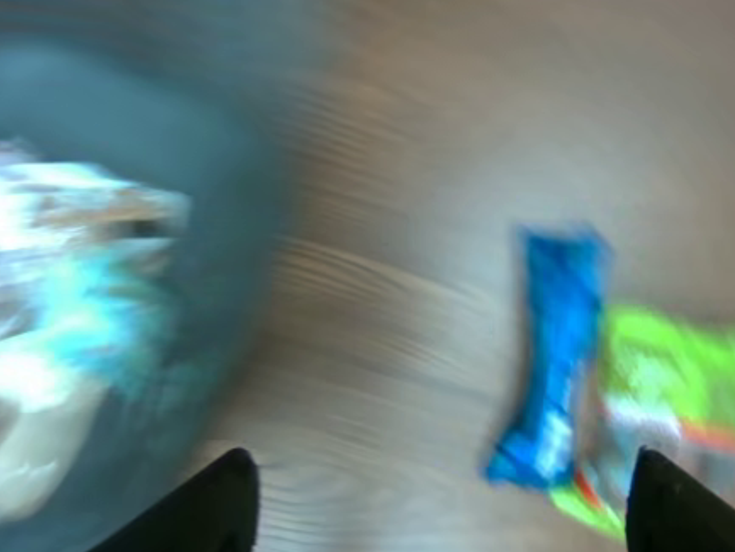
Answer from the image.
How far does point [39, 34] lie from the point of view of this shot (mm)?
Approximately 419 mm.
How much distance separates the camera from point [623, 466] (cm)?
Estimated at 38.4 cm.
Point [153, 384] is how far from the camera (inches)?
Somewhere near 16.3 in.
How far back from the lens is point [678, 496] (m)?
The camera is 0.069 m from point [678, 496].
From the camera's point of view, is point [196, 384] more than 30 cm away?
Yep
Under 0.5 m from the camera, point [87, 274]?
Yep
